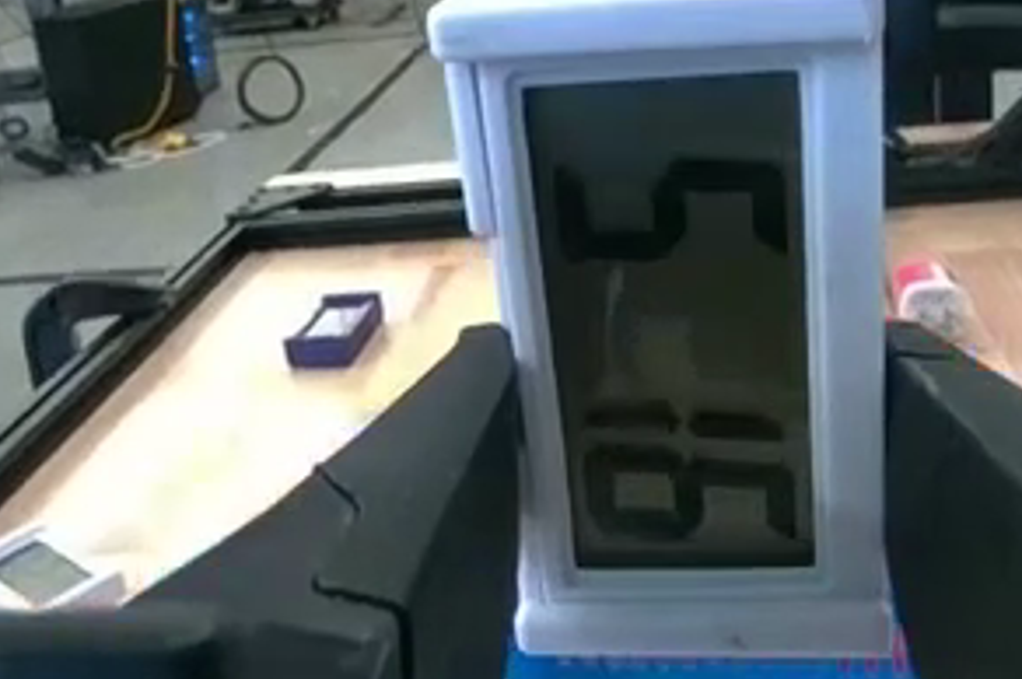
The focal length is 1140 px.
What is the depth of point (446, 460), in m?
0.074
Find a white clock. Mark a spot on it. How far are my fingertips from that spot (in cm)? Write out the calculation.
Where the fingertips would meet: at (699, 369), depth ~ 11.0 cm
White clock: at (659, 78), depth ~ 9.1 cm
Ahead = object depth - fingertip depth = 9.1 - 11.0 = -1.9 cm
Right of the fingertips ~ -0.5 cm
Down from the fingertips ~ -2.6 cm
Straight-line distance = sqrt(ahead**2 + right**2 + down**2) = sqrt((-1.9)**2 + (-0.5)**2 + (-2.6)**2) = 3.3 cm
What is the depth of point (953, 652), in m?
0.082
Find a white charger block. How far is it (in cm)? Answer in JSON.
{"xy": [29, 575], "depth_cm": 41.4}
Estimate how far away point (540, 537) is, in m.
0.101
